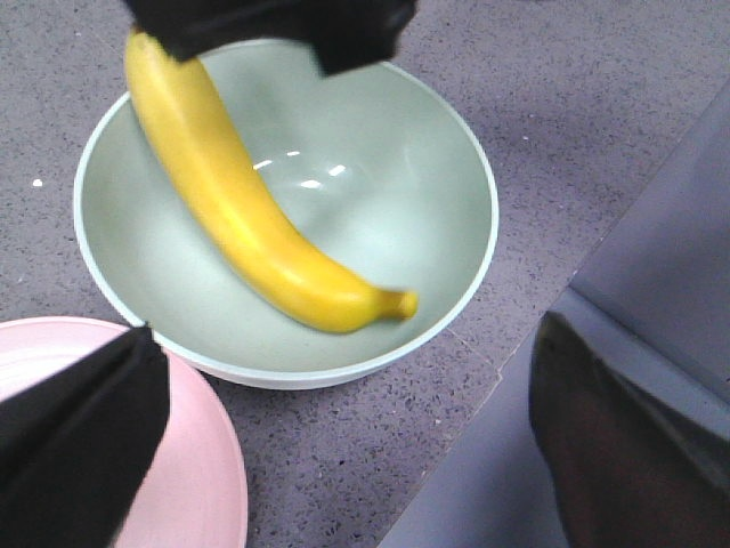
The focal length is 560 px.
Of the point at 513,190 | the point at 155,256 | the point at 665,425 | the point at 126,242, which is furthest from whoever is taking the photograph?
the point at 513,190

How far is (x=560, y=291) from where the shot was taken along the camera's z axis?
0.367 m

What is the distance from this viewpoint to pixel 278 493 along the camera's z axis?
0.280 metres

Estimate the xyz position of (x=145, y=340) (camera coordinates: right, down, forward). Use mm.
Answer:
(-36, 15, 91)

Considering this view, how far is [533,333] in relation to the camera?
34.9 centimetres

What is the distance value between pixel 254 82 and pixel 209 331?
14.5 cm

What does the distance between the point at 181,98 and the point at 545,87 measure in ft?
1.053

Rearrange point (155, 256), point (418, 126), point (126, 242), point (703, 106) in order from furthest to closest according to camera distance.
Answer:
point (703, 106)
point (418, 126)
point (155, 256)
point (126, 242)

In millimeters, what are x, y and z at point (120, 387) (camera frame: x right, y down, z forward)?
(-36, 20, 83)

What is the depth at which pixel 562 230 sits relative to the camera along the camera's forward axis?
394 mm

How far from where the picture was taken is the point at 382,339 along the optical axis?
28.6cm

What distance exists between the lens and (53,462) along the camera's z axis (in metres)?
0.069

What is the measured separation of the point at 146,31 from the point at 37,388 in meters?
0.128

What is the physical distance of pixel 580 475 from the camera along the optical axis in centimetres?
8.7

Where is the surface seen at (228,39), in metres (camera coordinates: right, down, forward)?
(-0.043, -0.065, 0.174)

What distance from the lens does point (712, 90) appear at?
1.628ft

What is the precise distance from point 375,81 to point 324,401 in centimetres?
18.2

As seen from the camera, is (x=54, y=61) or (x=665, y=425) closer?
(x=665, y=425)

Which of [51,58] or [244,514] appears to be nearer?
[244,514]

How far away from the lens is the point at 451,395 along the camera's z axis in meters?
0.320

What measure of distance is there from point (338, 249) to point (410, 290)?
6.1cm

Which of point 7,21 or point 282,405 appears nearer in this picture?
point 282,405

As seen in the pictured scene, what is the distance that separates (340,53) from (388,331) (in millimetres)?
154
